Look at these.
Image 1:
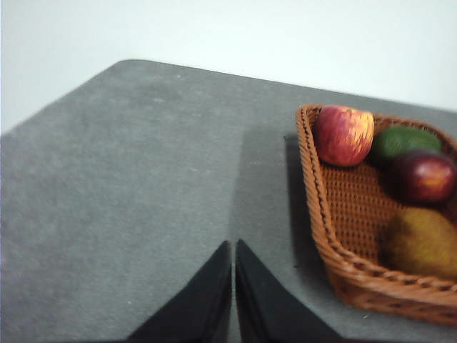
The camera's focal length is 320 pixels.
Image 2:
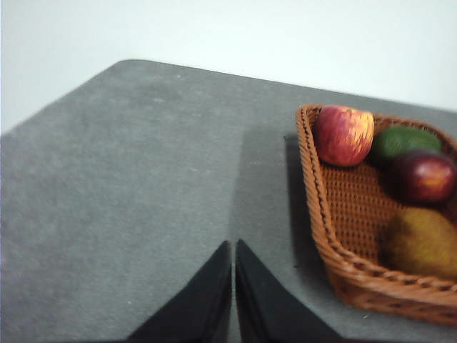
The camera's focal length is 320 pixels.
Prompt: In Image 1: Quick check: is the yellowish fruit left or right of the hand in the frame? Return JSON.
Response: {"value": "right"}

